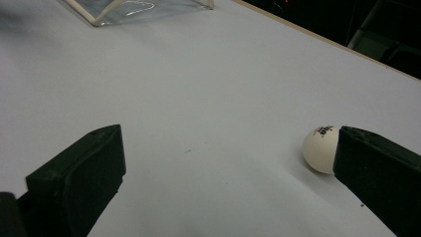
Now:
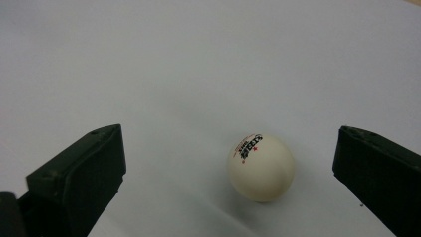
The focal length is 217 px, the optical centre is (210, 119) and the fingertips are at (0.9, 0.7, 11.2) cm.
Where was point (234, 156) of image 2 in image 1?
[314, 134]
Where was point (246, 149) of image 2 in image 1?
[324, 130]
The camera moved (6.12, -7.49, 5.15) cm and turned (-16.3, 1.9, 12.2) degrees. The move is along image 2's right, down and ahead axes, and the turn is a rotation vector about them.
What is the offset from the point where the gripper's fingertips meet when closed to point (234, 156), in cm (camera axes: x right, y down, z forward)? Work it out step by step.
Same point in image 1: (314, 134)
Lens distortion: small
Corrected for the turn = (314, 134) rotated by (16.3, -1.9, -12.2) degrees = (303, 50)
Shift in y = 50 - 156 = -106 px
Pixels from centre = 50 - 119 = -69 px
Depth = (focal length * move down - pixels from centre * move ahead) / shift = (217 * (-7.49) - (-69) * 5.15) / (-106) = (-1625.33 - (-355.35)) / (-106) = -1269.98 / (-106) = 12.0 cm
Right of the camera = (x - centre x) * depth / focal length = (234 - 210) * 12.0 / 217 = 1.3 cm
Down from the camera = (y - centre y) * depth / focal length = (156 - 119) * 12.0 / 217 = 2.0 cm
From the fingertips = (right, down, depth) - fingertips = (1.3, 2.0, 12.0) - (0.9, 0.7, 11.2) = (0.4, 1.3, 0.8) cm
Between the fingers? maybe
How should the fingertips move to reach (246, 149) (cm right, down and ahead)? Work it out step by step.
Same point in image 1: (324, 130)
Lens distortion: small
Corrected for the turn = (324, 130) rotated by (16.3, -1.9, -12.2) degrees = (313, 43)
Shift in y = 43 - 149 = -106 px
Pixels from centre = 43 - 119 = -76 px
Depth = (focal length * move down - pixels from centre * move ahead) / shift = (217 * (-7.49) - (-76) * 5.15) / (-106) = (-1625.33 - (-391.4)) / (-106) = -1233.93 / (-106) = 11.6 cm
Right of the camera = (x - centre x) * depth / focal length = (246 - 210) * 11.6 / 217 = 1.9 cm
Down from the camera = (y - centre y) * depth / focal length = (149 - 119) * 11.6 / 217 = 1.6 cm
From the fingertips = (right, down, depth) - fingertips = (1.9, 1.6, 11.6) - (0.9, 0.7, 11.2) = (1.0, 0.9, 0.4) cm
Between the fingers? maybe
